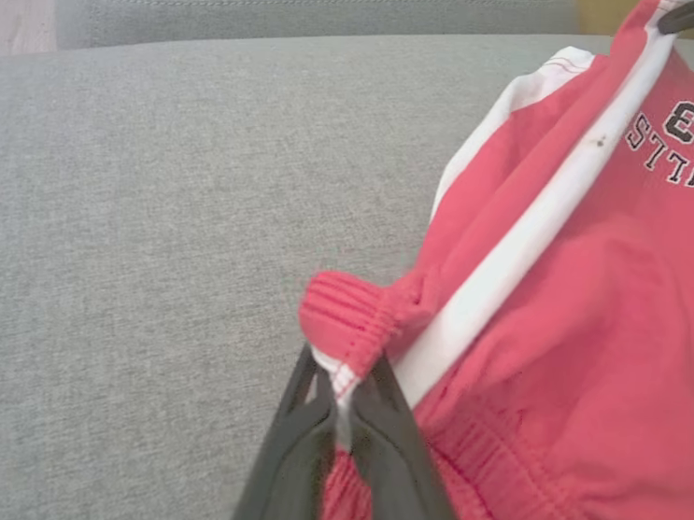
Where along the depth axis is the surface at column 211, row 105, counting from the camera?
0.236 metres
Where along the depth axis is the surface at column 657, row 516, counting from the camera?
0.099 metres
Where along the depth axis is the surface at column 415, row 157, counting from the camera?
0.223 metres
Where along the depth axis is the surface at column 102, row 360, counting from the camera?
0.141 metres
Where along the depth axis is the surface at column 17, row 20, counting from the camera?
0.946 metres
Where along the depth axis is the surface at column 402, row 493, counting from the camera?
0.063 metres
